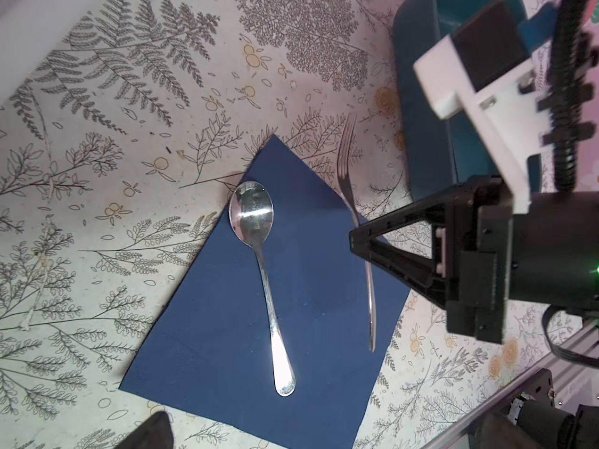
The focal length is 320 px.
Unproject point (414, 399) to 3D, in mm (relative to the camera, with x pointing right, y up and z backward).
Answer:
(126, -180, -324)

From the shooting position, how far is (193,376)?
0.228m

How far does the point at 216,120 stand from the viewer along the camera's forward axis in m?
0.253

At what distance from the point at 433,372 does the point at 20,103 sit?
40.8 cm

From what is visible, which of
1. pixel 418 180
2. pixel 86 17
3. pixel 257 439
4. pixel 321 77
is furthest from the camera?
pixel 418 180

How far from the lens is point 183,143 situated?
0.791 feet

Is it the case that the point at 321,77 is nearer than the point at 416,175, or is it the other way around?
the point at 321,77

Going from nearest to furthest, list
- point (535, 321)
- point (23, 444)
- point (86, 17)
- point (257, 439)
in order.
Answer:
point (23, 444)
point (86, 17)
point (257, 439)
point (535, 321)

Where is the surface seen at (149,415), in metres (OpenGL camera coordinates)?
(-0.101, -0.122, -0.218)

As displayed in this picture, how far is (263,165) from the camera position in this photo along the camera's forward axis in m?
0.264

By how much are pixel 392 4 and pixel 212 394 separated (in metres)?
0.389

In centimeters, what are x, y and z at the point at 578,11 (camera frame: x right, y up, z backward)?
(11.3, 8.0, -12.3)

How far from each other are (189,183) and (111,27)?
0.102m

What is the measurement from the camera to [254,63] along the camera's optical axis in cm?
27.0

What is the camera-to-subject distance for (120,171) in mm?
223

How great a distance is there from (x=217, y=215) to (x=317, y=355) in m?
0.141

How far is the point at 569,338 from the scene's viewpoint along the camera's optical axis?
49.1cm

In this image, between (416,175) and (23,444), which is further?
(416,175)

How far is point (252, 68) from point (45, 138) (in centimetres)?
14.6

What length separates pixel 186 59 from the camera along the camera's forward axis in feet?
0.809

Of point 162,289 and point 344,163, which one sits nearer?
point 162,289

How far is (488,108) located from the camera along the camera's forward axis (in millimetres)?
153
